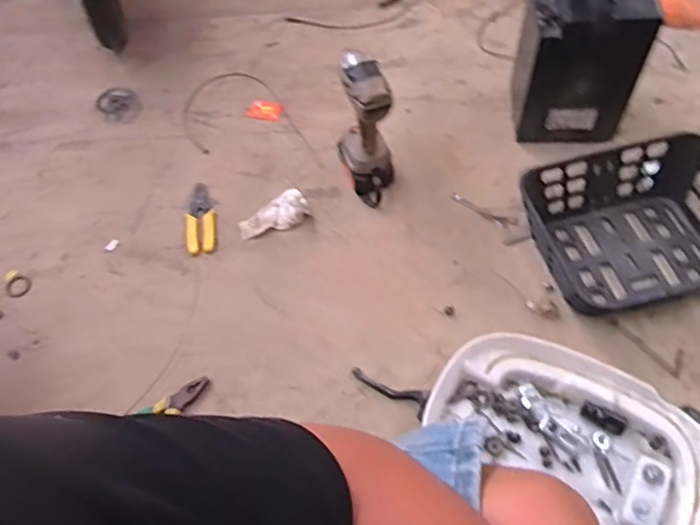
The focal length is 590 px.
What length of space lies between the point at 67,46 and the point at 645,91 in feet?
4.235

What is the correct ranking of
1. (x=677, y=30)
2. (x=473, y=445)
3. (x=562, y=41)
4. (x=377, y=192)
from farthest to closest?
(x=677, y=30), (x=377, y=192), (x=562, y=41), (x=473, y=445)

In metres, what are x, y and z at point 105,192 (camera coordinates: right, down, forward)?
(-0.477, -0.135, 1.120)

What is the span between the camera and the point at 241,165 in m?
1.133

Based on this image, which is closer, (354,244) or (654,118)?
(354,244)

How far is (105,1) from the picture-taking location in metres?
1.186

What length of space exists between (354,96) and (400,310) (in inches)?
13.78

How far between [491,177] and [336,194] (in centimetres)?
29.8

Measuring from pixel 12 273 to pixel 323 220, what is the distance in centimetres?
56.4

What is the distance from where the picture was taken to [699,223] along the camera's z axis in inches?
40.35

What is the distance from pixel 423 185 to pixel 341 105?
0.245 metres

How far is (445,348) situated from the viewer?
0.930 meters

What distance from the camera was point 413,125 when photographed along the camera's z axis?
1217mm

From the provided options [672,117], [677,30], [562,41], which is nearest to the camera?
[562,41]

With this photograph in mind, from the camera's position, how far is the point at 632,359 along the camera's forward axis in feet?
2.999

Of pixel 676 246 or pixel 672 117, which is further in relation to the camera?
pixel 672 117

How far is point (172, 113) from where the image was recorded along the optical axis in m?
1.249

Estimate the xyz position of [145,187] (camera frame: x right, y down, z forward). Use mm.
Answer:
(-395, -146, 1114)

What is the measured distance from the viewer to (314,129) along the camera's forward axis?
1189 mm

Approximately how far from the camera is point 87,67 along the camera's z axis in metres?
1.337

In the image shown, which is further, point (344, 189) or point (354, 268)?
point (344, 189)

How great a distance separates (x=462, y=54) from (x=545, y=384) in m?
0.795

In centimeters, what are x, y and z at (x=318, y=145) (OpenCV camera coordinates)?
(-6.4, -23.4, 117.0)
